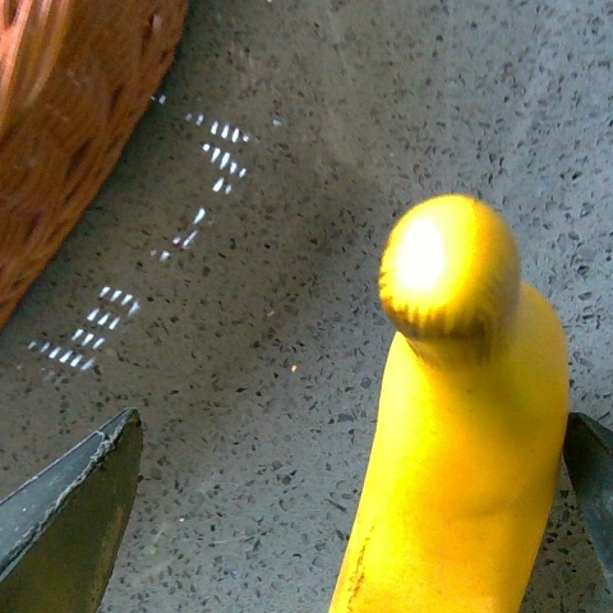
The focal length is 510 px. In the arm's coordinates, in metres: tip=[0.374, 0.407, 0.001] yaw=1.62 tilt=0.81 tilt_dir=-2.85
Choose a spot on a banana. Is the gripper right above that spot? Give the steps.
Banana: pixel (465, 434)
Going straight down, the gripper lands at: (377, 432)
Gap right in the image ≈ 0.021 m
Gap up in the image ≈ -0.002 m
Image right, in the arm's axes = (cos(yaw), sin(yaw)) = (cos(1.62), sin(1.62)) = (-0.049, 0.999)
Image up, in the arm's axes = (-sin(yaw), cos(yaw)) = (-0.999, -0.049)
Move = gap right × image right + gap up × image up = 0.021 × (-0.049, 0.999) + (-0.002) × (-0.999, -0.049) = (0.001, 0.021) m
Goal = tip + move = (0.374, 0.407) + (0.001, 0.021) = (0.375, 0.428) m
Distance to move = √(0.001² + 0.021²) = 0.021 m
Lined up (within 0.02 m)? 0.021 ≥ 0.02, so no
